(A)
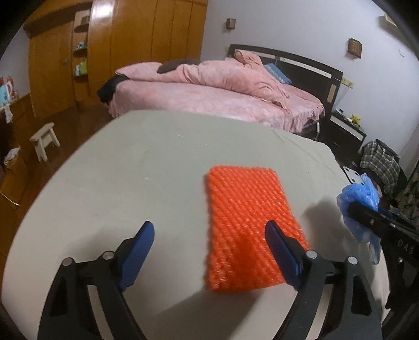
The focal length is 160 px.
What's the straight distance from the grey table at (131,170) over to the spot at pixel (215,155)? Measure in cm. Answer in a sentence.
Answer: The straight-line distance between the grey table at (131,170) and the spot at pixel (215,155) is 13.0 centimetres.
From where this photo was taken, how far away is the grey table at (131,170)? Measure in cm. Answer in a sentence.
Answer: Looking through the camera, the grey table at (131,170) is about 20.5 centimetres away.
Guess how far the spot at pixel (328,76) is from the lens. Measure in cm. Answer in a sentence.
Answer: The spot at pixel (328,76) sits 129.9 centimetres from the camera.
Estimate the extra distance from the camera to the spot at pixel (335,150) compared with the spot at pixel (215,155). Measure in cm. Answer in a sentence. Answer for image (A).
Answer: Subtracting the depth of the spot at pixel (215,155) from that of the spot at pixel (335,150) gives 115.2 centimetres.
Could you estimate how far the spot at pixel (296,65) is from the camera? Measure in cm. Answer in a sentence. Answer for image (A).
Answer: The range from the camera to the spot at pixel (296,65) is 153.4 centimetres.
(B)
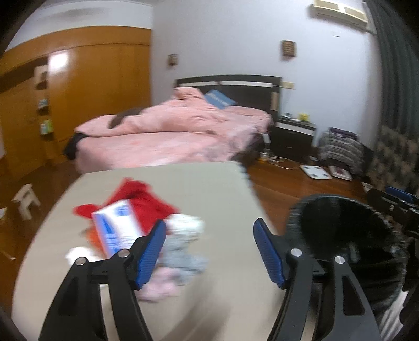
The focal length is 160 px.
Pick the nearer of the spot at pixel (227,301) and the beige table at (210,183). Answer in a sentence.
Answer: Of the spot at pixel (227,301) and the beige table at (210,183), nearest the camera position is the spot at pixel (227,301).
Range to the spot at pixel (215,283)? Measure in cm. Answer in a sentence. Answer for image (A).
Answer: Seen from the camera, the spot at pixel (215,283) lies at a depth of 11.0 centimetres.
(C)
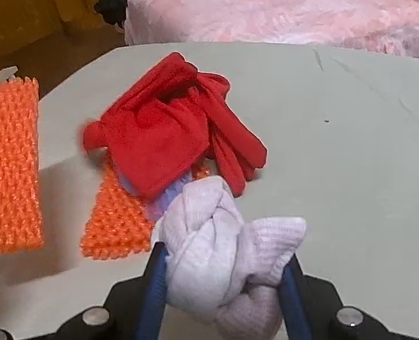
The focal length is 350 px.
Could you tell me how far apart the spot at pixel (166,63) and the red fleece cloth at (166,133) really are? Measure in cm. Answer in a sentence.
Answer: Going straight from the spot at pixel (166,63) to the red fleece cloth at (166,133) covers 8.1 centimetres.
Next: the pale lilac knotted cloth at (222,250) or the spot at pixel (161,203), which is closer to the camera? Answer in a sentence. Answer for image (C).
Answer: Depth-wise, of the pale lilac knotted cloth at (222,250) and the spot at pixel (161,203), the nearer is the pale lilac knotted cloth at (222,250).
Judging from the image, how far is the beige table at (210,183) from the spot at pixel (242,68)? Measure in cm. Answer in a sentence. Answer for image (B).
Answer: A string stretched from the beige table at (210,183) to the spot at pixel (242,68) would measure 226.7 centimetres.
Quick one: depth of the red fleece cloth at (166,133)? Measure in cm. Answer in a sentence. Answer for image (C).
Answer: The camera's distance to the red fleece cloth at (166,133) comes out to 24.8 centimetres.
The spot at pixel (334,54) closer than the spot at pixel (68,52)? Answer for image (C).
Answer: Yes
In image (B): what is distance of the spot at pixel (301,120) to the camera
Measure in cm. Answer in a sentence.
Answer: The depth of the spot at pixel (301,120) is 170.6 centimetres.
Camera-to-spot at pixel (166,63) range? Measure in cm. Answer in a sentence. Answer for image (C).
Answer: The picture puts the spot at pixel (166,63) at a depth of 29.3 centimetres.
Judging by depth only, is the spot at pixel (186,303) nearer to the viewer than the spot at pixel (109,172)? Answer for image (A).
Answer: Yes
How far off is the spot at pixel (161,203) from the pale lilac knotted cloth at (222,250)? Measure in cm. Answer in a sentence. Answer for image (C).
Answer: The distance of the pale lilac knotted cloth at (222,250) from the spot at pixel (161,203) is about 13.7 centimetres.
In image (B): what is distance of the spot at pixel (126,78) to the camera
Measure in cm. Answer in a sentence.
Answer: Looking through the camera, the spot at pixel (126,78) is about 249.5 centimetres away.
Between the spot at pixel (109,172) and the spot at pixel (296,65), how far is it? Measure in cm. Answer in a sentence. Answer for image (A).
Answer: The distance separating the spot at pixel (296,65) and the spot at pixel (109,172) is roughly 242.1 centimetres.
